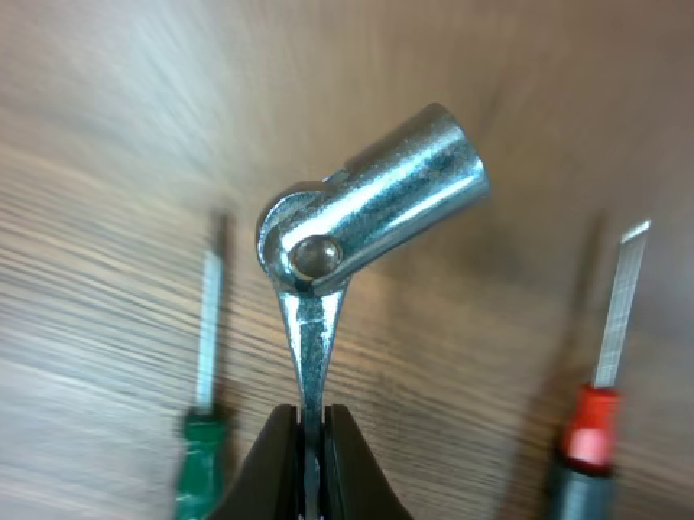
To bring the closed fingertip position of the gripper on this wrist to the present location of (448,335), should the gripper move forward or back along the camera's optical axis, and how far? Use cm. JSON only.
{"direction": "forward", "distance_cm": 4.9}

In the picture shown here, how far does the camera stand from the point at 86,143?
5.22 inches

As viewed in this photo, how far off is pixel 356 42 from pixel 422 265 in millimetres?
65

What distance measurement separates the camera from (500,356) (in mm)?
145

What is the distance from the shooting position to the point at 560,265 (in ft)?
0.457

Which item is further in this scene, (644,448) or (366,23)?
(644,448)

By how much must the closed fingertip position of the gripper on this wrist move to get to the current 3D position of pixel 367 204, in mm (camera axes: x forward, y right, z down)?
(-21, 10, -43)

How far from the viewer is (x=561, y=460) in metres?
0.145

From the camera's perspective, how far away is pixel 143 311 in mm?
143

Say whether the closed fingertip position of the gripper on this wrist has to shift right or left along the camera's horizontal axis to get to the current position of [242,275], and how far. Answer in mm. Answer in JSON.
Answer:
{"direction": "left", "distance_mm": 25}

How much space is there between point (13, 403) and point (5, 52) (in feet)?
0.367

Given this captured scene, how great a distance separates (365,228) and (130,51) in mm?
98

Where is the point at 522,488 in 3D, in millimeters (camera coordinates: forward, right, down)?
(155, 57, 74)

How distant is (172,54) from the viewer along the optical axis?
12.7 centimetres

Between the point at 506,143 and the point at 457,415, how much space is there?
0.083 m

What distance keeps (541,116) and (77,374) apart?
162 millimetres

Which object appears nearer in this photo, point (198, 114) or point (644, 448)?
point (198, 114)

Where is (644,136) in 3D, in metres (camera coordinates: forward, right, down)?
(0.132, 0.080, -0.033)

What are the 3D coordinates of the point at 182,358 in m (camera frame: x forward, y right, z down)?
(0.147, -0.052, 0.032)

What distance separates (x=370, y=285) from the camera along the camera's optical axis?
14.1cm

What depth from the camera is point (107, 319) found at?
5.67 inches

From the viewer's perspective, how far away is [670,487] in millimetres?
154

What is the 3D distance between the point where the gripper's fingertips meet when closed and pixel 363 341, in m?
0.052

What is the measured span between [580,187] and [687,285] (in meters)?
0.043
